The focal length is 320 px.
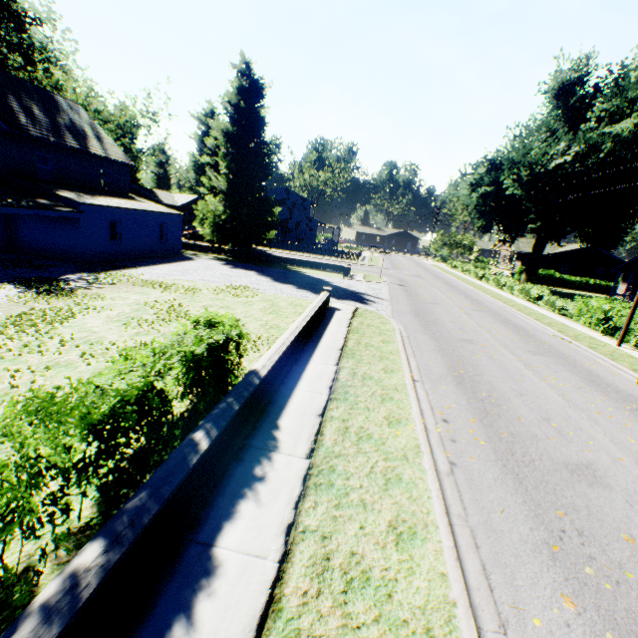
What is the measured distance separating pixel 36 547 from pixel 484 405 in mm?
8813

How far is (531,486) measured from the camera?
5.55 m

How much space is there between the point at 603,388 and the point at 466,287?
2352 cm

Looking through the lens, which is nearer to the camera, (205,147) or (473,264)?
(473,264)

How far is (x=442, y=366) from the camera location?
10.5m

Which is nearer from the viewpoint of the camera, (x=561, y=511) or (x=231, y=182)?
(x=561, y=511)

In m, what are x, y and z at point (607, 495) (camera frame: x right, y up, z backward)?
(5.04, -3.09, -5.57)

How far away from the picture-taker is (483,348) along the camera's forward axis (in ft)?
42.8

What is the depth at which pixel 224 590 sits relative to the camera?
10.8 feet

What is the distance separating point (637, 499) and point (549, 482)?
1.46 meters

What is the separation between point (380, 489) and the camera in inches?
192

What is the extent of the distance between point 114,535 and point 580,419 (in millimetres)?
10094

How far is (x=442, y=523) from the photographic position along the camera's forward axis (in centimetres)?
444

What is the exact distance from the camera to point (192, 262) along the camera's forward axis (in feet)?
81.1

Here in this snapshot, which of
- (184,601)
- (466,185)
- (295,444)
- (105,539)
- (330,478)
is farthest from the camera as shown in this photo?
(466,185)

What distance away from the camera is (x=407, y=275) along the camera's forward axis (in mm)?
36094

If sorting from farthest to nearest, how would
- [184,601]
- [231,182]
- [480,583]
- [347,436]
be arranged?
[231,182], [347,436], [480,583], [184,601]

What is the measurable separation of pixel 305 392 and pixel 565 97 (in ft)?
129

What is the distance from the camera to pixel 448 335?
14.2 m

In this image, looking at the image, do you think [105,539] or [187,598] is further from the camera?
[187,598]

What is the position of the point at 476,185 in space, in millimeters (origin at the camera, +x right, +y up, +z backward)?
(18334, 15540, -37250)

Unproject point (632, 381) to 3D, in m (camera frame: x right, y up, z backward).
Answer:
(11.39, -2.26, -11.59)

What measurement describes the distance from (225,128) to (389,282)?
19.0 meters
